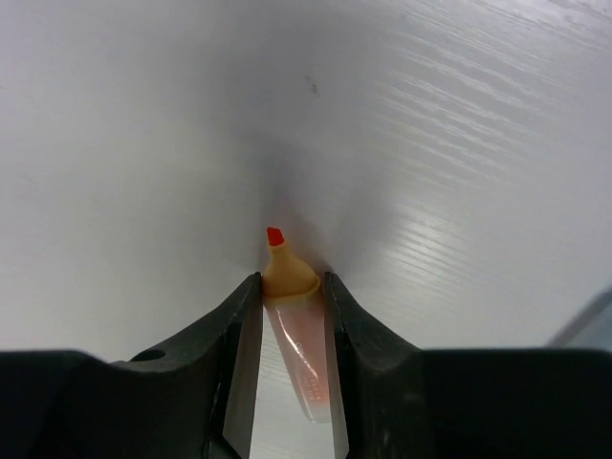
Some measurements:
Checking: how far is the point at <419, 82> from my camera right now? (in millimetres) approximately 111 mm
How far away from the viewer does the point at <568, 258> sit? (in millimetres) approximately 133 mm
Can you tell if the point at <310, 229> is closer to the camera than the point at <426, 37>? no
